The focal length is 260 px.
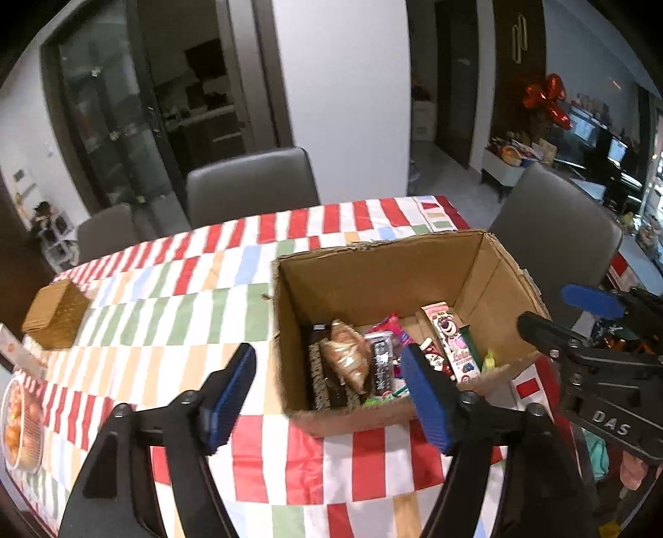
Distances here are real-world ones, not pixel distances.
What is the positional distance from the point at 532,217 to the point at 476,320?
1.695ft

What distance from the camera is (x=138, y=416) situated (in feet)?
0.212

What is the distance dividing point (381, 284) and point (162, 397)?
35.3cm

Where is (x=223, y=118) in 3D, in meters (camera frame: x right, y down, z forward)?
(-1.304, -2.013, 2.491)

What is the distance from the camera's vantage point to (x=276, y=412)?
28.2 cm

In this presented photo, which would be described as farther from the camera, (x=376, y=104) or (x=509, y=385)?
(x=376, y=104)

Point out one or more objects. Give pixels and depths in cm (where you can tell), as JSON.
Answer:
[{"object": "green lollipop", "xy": [379, 399]}, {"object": "striped tablecloth", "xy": [174, 302], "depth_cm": 42.1}, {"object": "cardboard box", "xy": [385, 286], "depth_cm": 28.6}]

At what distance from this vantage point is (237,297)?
1.359 ft

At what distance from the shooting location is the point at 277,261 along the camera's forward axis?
23.4 centimetres

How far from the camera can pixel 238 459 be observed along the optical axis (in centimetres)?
23.9

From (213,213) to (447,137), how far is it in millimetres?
3103

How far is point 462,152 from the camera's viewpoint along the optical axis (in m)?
2.349

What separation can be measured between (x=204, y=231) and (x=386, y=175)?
108.8 centimetres

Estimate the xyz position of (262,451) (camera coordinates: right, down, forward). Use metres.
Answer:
(-0.079, 0.202, 0.247)

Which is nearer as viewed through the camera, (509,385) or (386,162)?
(509,385)

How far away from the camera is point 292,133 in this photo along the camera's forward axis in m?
1.099

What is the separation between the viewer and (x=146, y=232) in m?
1.538

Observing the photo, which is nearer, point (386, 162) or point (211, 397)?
point (211, 397)
